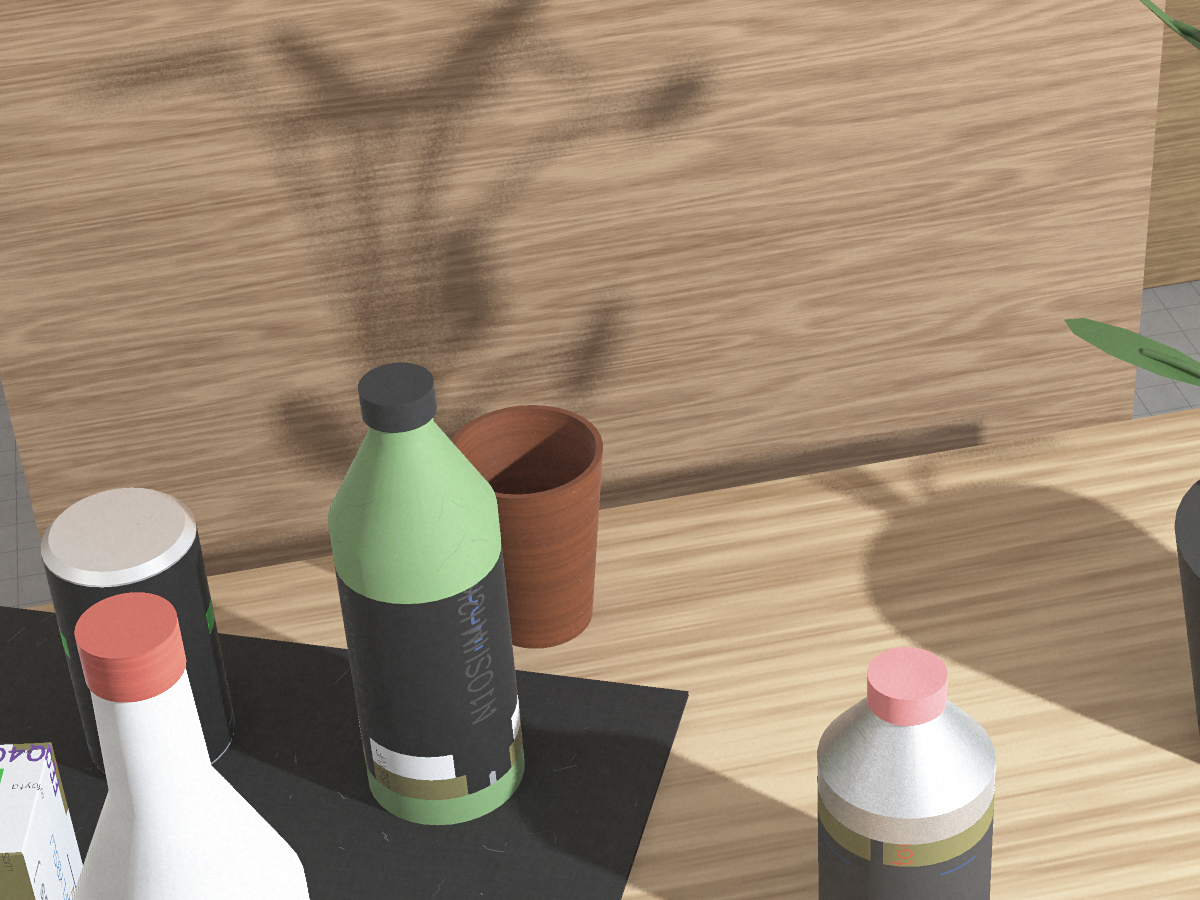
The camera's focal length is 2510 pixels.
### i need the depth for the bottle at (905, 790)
938 mm

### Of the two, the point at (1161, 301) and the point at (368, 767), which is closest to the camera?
The point at (368, 767)

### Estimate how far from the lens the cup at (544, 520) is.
1121 mm

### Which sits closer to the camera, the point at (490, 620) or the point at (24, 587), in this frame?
The point at (490, 620)

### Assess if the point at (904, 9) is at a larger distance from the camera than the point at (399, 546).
Yes

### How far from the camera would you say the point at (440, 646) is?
1023 mm

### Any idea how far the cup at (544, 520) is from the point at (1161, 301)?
1502 mm

